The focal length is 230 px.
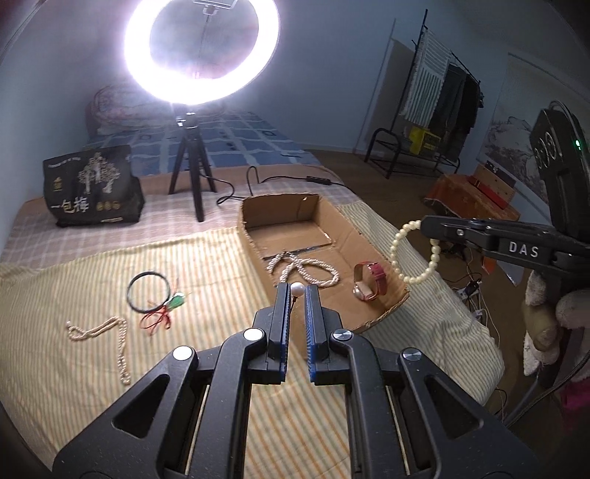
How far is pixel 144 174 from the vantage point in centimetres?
51.4

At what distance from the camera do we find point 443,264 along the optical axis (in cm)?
101.4

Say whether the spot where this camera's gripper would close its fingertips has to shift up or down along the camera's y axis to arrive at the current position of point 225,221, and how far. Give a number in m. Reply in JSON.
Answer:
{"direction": "up", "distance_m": 0.055}

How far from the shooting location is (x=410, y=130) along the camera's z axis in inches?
76.07

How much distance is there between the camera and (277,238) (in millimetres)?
398

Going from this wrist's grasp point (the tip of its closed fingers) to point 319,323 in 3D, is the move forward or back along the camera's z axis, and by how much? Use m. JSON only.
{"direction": "back", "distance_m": 0.044}

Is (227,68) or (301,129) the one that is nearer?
(227,68)

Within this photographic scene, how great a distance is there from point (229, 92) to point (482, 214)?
1631 millimetres

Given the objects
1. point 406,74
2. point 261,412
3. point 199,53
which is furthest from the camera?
point 406,74

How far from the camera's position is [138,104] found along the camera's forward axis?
2.447ft

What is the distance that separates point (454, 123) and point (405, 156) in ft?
2.432

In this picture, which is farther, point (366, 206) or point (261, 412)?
point (366, 206)

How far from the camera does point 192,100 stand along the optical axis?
1.007 ft

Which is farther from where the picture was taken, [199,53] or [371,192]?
[371,192]

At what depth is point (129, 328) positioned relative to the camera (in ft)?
0.695

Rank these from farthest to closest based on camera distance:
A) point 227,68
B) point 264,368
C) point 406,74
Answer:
point 406,74 > point 227,68 > point 264,368

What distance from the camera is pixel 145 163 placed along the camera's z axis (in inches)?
22.28

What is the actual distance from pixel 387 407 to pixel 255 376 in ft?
0.145

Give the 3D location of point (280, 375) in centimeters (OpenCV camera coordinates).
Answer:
(-0.5, 4.8, 6.6)

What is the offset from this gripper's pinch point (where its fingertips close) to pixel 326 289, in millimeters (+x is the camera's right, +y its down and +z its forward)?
(47, 50, 199)

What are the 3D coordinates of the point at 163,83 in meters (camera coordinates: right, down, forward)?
(-0.210, -0.239, 0.260)

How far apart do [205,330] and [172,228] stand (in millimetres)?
210

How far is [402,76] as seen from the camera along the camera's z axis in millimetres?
1771

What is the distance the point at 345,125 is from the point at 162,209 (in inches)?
77.55

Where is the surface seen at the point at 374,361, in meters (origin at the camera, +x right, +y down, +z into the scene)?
(0.026, 0.043, 0.063)

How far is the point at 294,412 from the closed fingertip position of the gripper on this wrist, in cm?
17.1

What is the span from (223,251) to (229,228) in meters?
0.058
